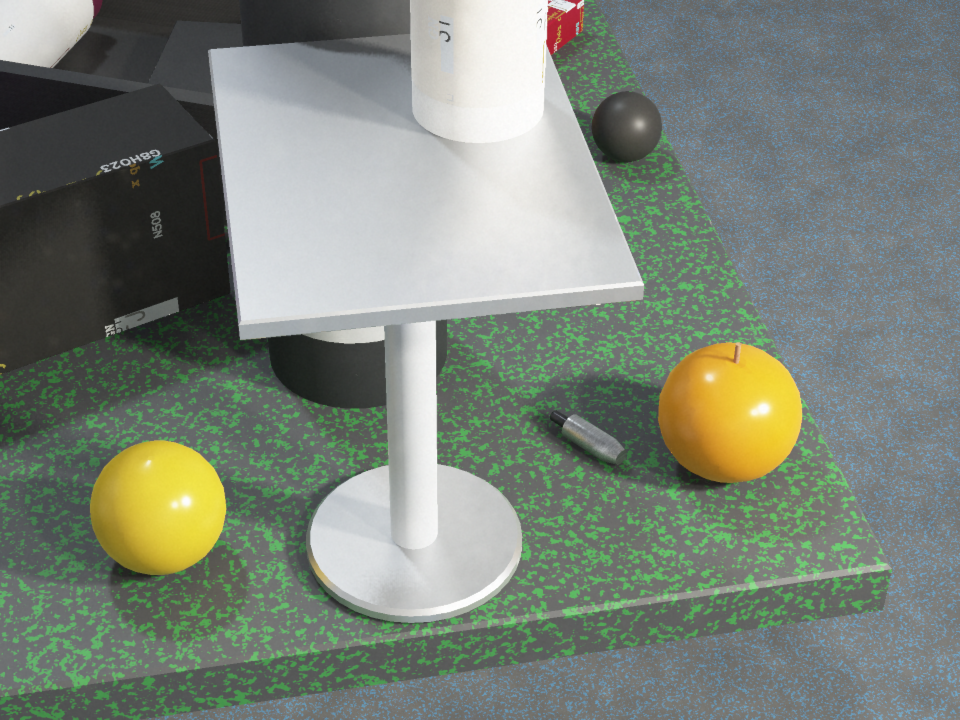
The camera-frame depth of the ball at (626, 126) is thirty-nine inches.
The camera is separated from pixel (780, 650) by sixty-five inches.
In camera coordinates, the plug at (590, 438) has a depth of thirty-two inches.
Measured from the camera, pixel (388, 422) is twenty-nine inches away.
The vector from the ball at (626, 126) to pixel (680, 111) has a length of fifty-six inches.
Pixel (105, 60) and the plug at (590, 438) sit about eighteen inches from each other.
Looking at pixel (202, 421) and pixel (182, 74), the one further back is pixel (182, 74).
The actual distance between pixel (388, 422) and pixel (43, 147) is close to ten inches.
